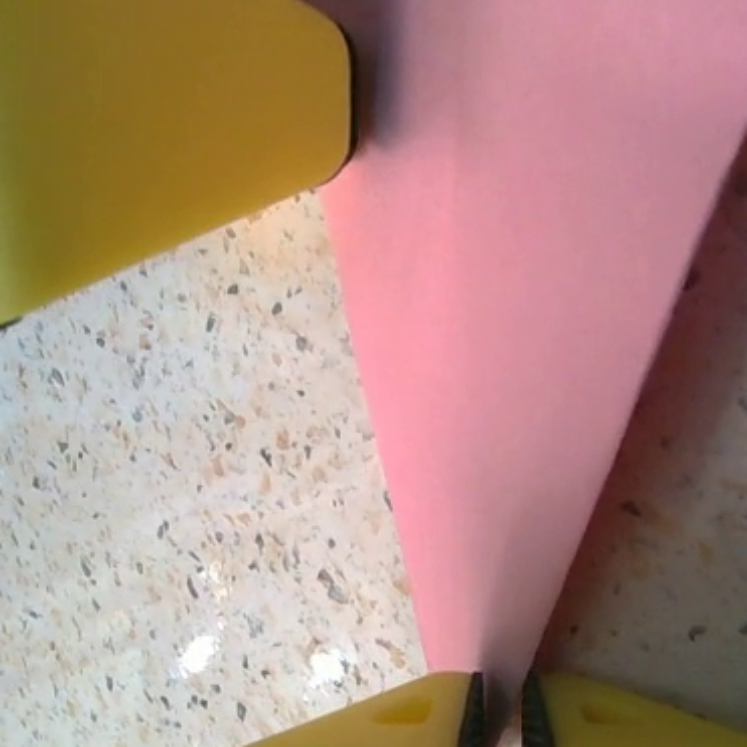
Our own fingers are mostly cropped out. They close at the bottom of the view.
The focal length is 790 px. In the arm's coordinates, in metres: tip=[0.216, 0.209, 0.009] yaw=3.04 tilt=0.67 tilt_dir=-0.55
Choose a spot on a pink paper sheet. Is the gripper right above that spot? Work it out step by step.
Pink paper sheet: at (566, 77)
Going straight down, the gripper lands at: (512, 705)
Error right in the image ≈ 0.008 m
Error up in the image ≈ 0.069 m
Image right, in the arm's axes = (cos(yaw), sin(yaw)) = (cos(3.04), sin(3.04)) = (-0.995, 0.101)
Image up, in the arm's axes = (-sin(yaw), cos(yaw)) = (-0.101, -0.995)
Move = error right × image right + error up × image up = 0.008 × (-0.995, 0.101) + 0.069 × (-0.101, -0.995) = (-0.015, -0.068) m
Target = tip + move = (0.216, 0.209) + (-0.015, -0.068) = (0.201, 0.141) m
Length of the move = √((-0.015)² + (-0.068)²) = 0.070 m
Lined up (within 0.02 m)? 0.070 ≥ 0.02, so no
